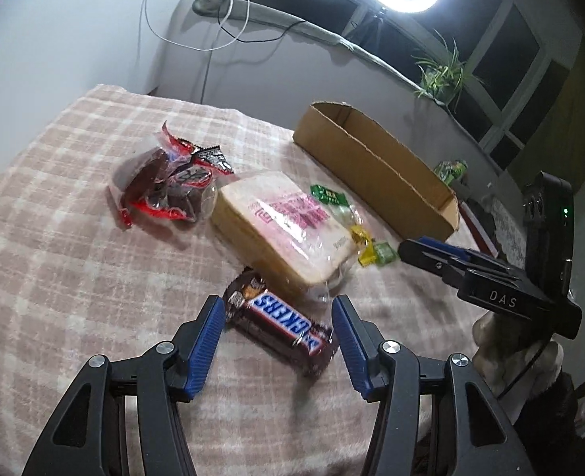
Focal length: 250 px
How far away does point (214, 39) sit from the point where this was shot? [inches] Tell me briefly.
Relative to the camera, point (214, 39) sits at a depth of 19.1 inches.

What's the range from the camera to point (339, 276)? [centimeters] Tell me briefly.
Along the camera's viewing axis, point (339, 276) is 17.3 centimeters out.

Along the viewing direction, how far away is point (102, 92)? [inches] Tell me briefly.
In camera coordinates, point (102, 92) has a depth of 8.7 inches.

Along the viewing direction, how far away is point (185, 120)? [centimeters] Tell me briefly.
Relative to the camera, point (185, 120) sits at a depth of 25.8 centimeters.

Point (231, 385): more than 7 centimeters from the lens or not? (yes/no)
Yes

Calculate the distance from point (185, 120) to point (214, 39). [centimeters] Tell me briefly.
The distance separating point (185, 120) and point (214, 39) is roughly 46.8 centimeters.

